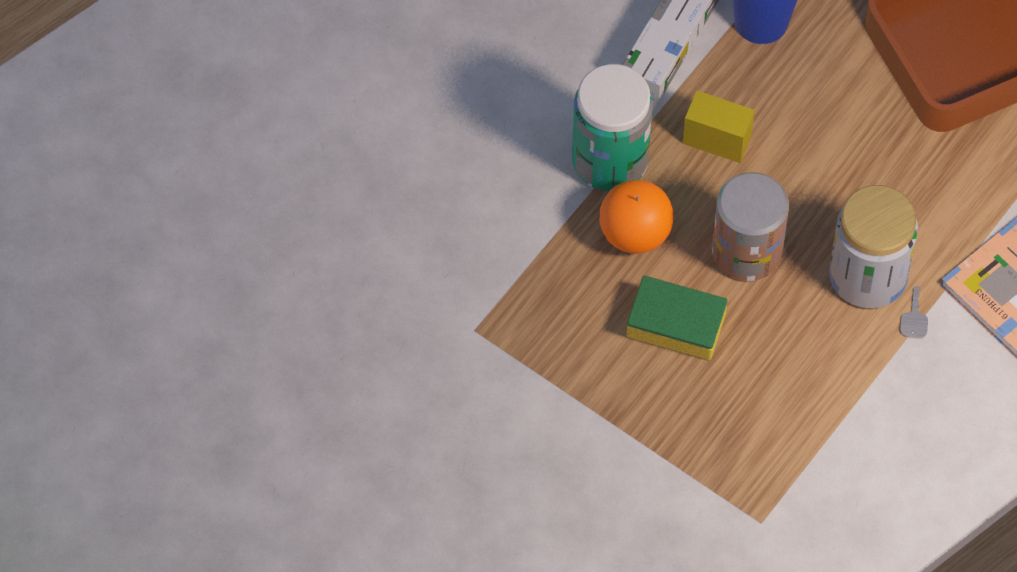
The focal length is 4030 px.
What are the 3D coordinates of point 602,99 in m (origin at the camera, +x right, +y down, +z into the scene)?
(0.097, -0.192, 4.148)

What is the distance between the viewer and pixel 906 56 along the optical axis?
4332 mm

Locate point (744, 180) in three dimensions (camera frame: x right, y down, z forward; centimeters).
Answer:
(24.3, -10.8, 413.9)

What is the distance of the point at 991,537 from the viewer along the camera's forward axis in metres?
5.085

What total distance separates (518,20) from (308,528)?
0.638 metres

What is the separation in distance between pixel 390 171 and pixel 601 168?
0.229 meters

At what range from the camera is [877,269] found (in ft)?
13.491

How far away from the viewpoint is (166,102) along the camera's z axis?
4.305 meters

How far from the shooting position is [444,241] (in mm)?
4229

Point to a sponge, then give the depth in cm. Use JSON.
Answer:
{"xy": [676, 317], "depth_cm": 415.3}

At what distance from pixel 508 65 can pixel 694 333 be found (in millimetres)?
390

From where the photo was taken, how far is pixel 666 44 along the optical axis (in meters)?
4.297

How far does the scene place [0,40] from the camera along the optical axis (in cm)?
541.1

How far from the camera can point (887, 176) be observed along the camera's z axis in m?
4.268

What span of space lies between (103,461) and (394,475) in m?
0.297

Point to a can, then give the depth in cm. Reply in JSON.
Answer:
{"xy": [750, 226], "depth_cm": 411.4}
